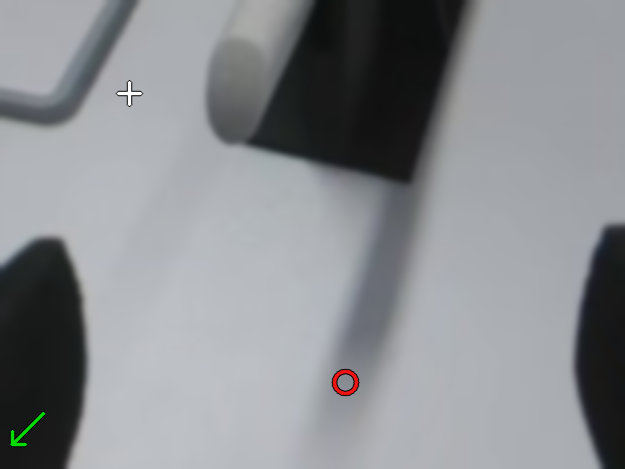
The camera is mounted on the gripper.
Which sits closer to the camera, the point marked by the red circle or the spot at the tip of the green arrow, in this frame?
The spot at the tip of the green arrow.
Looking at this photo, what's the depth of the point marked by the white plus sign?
18.1 in.
